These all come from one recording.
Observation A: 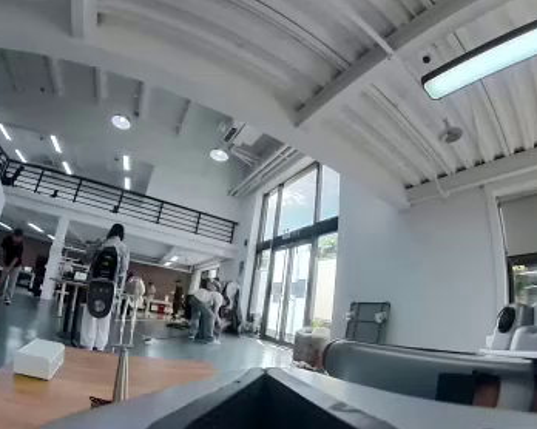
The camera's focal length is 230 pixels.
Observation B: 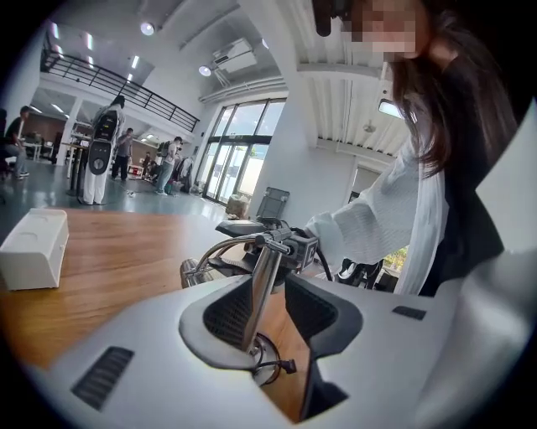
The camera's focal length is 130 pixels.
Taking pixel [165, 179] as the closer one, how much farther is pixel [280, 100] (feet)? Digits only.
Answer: 3.2
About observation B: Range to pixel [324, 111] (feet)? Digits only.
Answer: 6.4
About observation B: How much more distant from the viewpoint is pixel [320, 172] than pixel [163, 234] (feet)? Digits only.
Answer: 8.2
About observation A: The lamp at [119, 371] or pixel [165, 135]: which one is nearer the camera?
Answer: lamp at [119, 371]
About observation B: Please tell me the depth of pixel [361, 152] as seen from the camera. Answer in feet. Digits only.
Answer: 8.1
